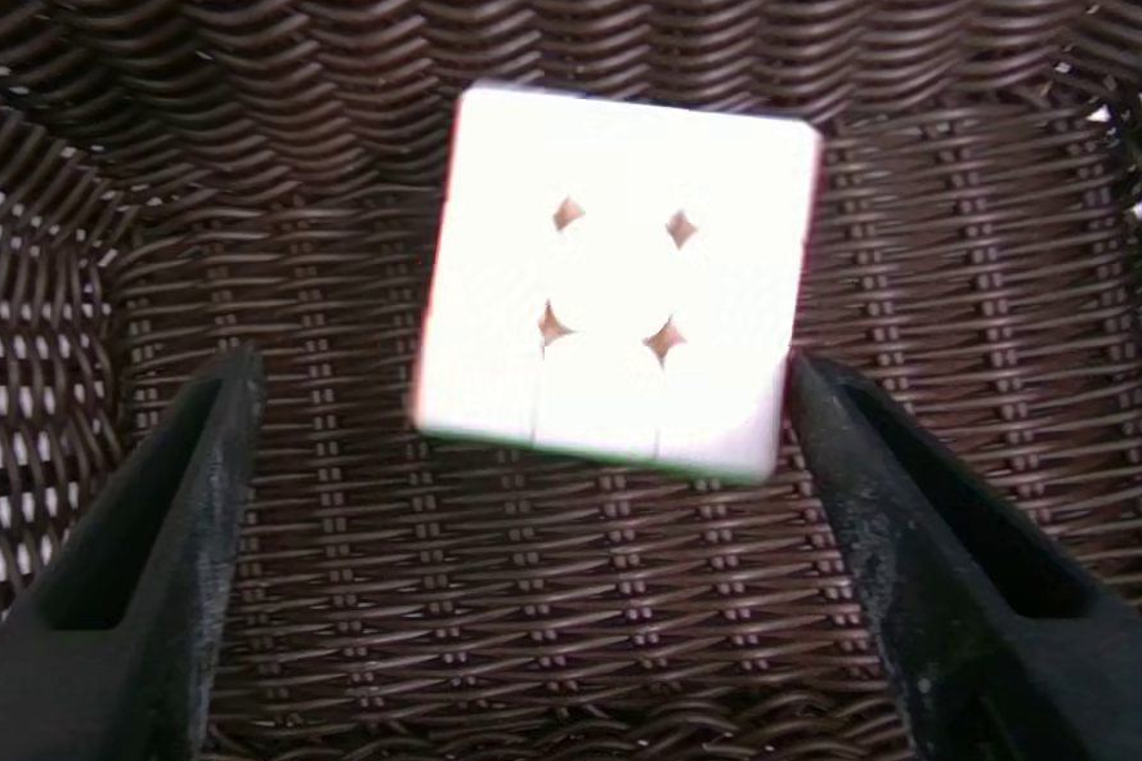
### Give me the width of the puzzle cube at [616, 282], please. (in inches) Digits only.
2.4

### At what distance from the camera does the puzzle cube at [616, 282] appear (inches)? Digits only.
5.6

